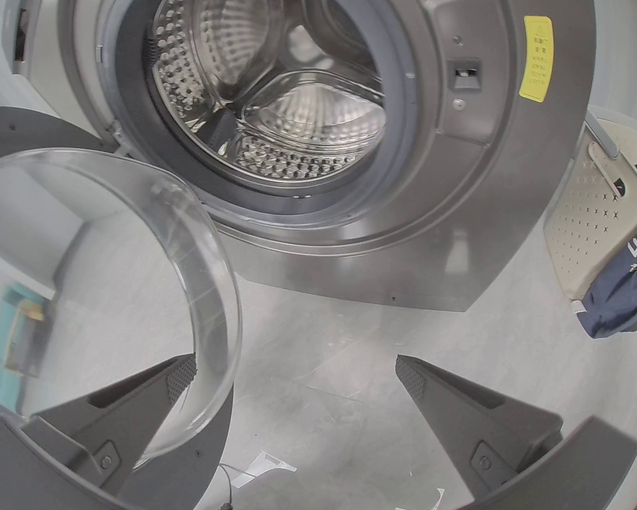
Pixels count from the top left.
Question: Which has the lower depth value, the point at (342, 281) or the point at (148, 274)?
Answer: point at (342, 281)

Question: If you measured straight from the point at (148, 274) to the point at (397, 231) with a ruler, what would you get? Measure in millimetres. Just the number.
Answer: 1162

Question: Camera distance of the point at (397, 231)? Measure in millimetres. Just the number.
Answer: 246

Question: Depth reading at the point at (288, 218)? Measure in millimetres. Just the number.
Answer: 286

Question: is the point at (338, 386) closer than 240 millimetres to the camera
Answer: No.

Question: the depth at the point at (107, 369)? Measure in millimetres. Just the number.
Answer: 659

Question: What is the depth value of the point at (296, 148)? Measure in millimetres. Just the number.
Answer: 451

